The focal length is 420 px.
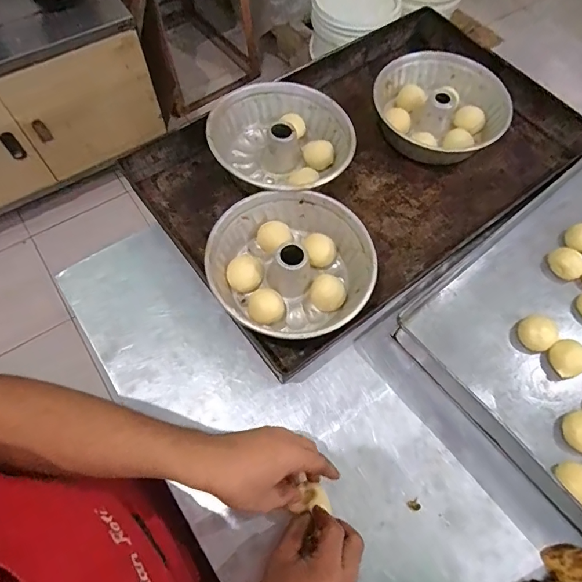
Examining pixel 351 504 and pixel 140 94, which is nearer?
pixel 351 504

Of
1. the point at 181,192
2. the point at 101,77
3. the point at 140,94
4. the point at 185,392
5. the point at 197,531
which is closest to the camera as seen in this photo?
the point at 197,531

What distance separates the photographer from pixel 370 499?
49.8 centimetres

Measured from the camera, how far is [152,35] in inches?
53.00

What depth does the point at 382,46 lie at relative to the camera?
76.7 cm

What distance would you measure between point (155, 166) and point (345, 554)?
58.6cm

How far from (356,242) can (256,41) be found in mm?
1599

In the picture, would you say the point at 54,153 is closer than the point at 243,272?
No

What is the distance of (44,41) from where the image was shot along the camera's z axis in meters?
1.18

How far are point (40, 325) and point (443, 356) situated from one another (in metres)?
1.33

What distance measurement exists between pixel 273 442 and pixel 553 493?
0.36 meters

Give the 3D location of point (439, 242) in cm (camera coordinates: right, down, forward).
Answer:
(22.6, -7.4, 64.4)

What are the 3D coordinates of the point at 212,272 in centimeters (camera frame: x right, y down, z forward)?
(-10.4, -2.5, 56.1)

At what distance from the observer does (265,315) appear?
57.4 cm

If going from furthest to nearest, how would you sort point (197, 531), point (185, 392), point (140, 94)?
1. point (140, 94)
2. point (185, 392)
3. point (197, 531)

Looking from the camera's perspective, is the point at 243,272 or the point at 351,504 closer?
the point at 351,504

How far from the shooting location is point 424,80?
754 millimetres

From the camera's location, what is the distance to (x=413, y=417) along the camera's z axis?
21.42 inches

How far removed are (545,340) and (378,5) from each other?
54.63 inches

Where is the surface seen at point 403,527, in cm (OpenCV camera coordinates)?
(13.0, 27.5, 49.3)

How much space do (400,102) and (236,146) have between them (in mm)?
304

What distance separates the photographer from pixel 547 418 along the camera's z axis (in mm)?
553

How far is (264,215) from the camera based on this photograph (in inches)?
24.40
